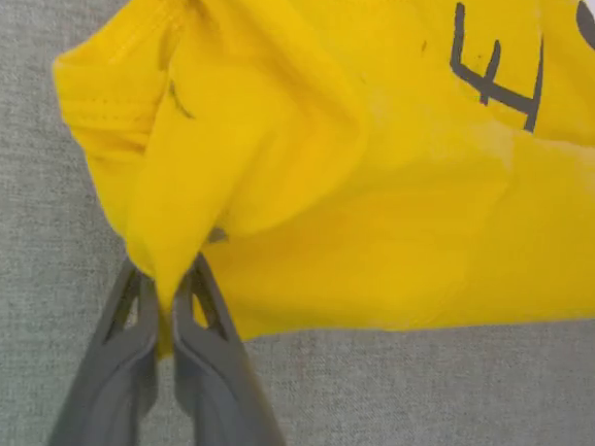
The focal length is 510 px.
range to pixel column 297, row 179 = 109 mm.
pixel column 30, row 299 depth from viewpoint = 121 mm.
3D distance between pixel column 30, row 299 and pixel column 36, row 106 = 51 mm.
dist pixel column 550, row 80 to pixel column 79, row 29 = 192 mm.
